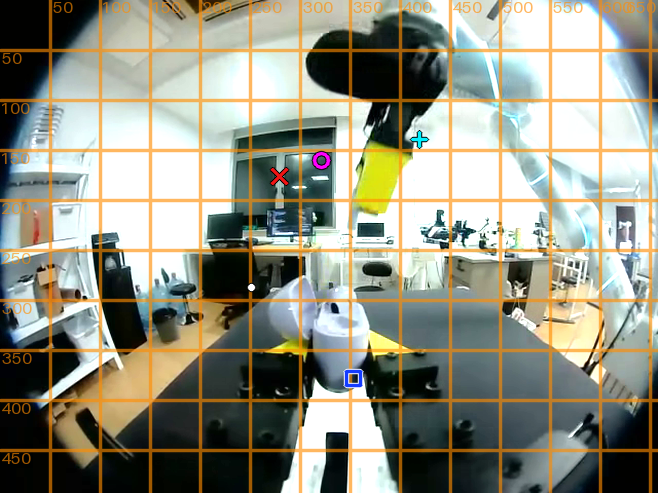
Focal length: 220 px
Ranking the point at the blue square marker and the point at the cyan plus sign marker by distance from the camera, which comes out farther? The point at the cyan plus sign marker.
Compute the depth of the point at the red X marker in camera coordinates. Approx. 3.0 metres.
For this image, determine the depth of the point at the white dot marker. Approx. 1.8 metres.
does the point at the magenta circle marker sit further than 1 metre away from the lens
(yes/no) Yes.
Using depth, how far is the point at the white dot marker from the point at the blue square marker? Approx. 1.9 metres.
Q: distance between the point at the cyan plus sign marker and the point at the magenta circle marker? Approx. 1.4 metres.
